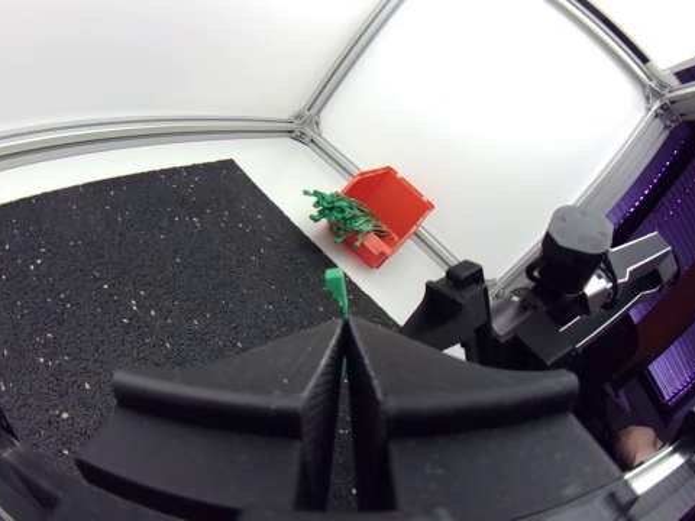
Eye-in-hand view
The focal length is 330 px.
1. From the camera, how far is the point at (151, 174) in millimeters?
406 millimetres or so.
2. Please give distance of the point at (151, 174) from the point at (540, 22). Answer in millimeters.
About 911 millimetres.
3. Can you tell me which is farther away, the point at (391, 65) or the point at (579, 298)?
Probably the point at (391, 65).
4. Let me know the depth of the point at (439, 310). Answer in millimeters.
Its depth is about 230 millimetres.
5. Straight-line distance, the point at (391, 65) to the point at (439, 310) in millimeters?
Straight line: 751 millimetres.
